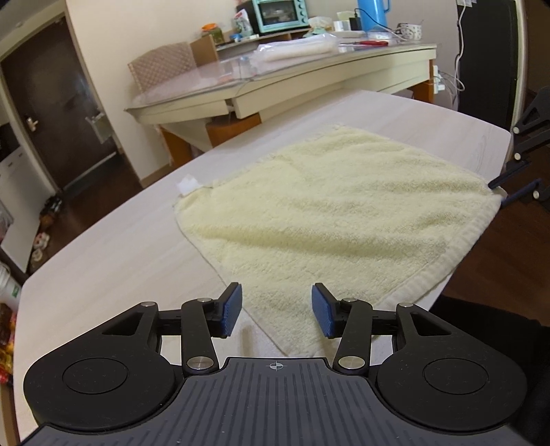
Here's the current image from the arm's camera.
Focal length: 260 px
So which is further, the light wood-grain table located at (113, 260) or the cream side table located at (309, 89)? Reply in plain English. That would be the cream side table.
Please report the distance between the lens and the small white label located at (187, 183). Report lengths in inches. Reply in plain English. Close to 13.7 inches.
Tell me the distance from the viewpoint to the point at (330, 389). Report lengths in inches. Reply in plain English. The depth is 1.9 inches.
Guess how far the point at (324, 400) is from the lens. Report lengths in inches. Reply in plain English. It's roughly 1.8 inches from the lens.
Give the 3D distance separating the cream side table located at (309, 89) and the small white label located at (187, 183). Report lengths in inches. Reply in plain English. About 12.3 inches.
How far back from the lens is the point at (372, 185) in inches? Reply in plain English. The depth is 10.1 inches.
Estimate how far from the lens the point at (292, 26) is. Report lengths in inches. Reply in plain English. About 57.9 inches.
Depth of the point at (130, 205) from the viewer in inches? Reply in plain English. Approximately 13.5 inches.
